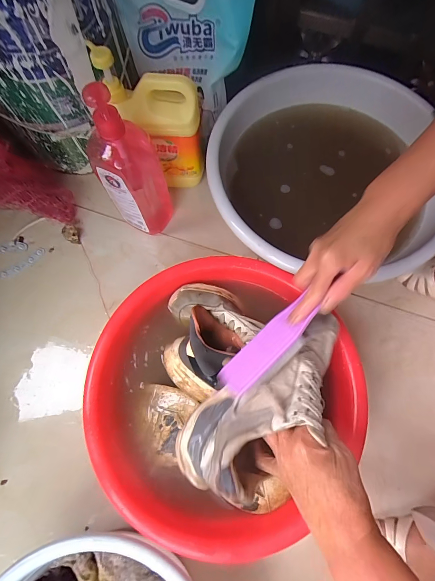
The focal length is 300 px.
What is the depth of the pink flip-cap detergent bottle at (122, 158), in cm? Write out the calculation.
Edges: (81, 93), (167, 225)
Real size across the line of sight ≈ 25.6 cm
Apparent size = √((167 - 81)² + (225 - 93)²) = 158 px
Depth = focal length × real size / apparent size = 300 × 25.6 / 158 = 48.6 cm
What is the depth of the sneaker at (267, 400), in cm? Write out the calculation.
Edges: (177, 459), (337, 332)
Real size across the line of sight ≈ 22.9 cm
Apparent size = √((337 - 177)² + (459 - 332)²) = 204 px
Depth = focal length × real size / apparent size = 300 × 22.9 / 204 = 33.7 cm
